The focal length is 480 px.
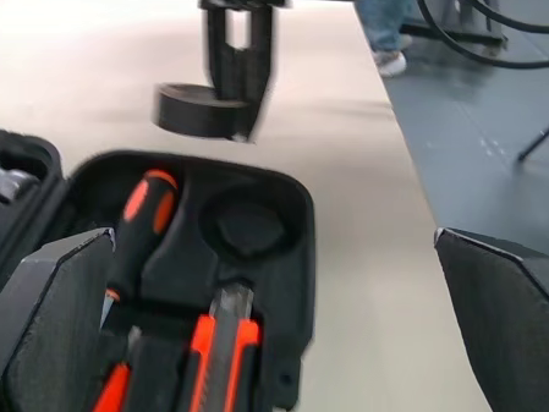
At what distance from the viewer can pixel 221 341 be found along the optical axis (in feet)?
0.68

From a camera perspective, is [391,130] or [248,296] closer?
[248,296]

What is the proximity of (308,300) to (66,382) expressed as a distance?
15.9cm

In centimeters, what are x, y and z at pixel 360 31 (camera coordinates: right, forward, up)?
(7.8, 45.9, 16.2)

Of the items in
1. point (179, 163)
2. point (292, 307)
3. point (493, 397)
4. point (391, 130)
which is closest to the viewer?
point (493, 397)

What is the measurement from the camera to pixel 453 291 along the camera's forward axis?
100mm

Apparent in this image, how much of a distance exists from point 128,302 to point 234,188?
88 mm

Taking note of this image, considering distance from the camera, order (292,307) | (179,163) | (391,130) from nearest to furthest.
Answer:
(292,307) → (179,163) → (391,130)

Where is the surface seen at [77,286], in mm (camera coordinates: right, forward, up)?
(-34, 80, -14)

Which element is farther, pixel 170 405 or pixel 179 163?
pixel 179 163

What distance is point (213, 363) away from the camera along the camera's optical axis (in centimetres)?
19.8

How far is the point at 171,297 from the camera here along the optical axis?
22.7 cm

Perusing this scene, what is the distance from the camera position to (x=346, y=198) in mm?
306

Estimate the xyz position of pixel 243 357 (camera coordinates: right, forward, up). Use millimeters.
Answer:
(-13, 202, -64)

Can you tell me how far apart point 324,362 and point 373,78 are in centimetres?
25.4

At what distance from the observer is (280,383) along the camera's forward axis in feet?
0.64

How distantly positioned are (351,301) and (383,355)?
32mm

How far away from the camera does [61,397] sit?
70mm

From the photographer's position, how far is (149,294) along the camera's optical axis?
0.744ft

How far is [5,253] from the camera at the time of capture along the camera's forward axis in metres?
0.23

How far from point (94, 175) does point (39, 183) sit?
1.21 inches

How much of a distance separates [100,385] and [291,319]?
8.7cm

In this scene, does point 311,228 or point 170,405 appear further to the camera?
point 311,228
